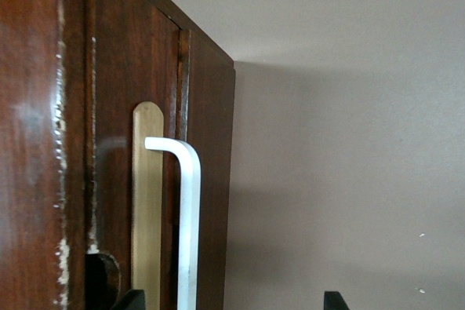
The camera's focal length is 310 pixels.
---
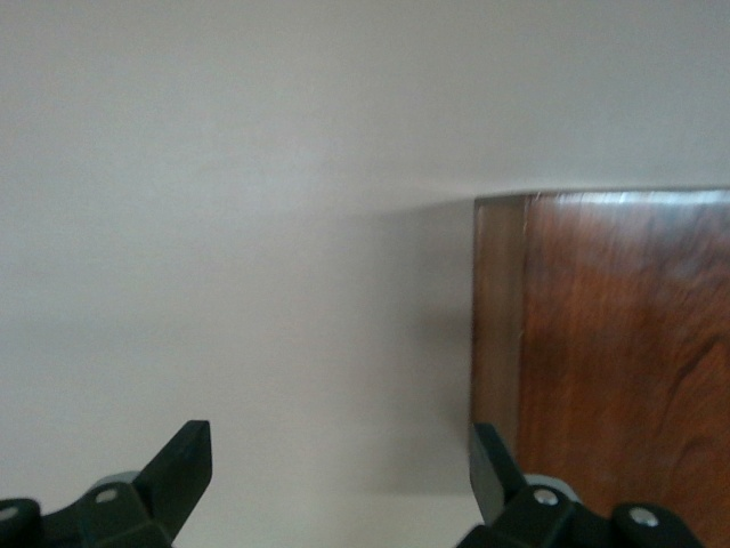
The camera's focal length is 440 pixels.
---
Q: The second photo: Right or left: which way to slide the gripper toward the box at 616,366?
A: Right
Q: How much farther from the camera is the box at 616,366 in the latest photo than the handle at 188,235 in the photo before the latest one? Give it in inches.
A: 7.2 inches
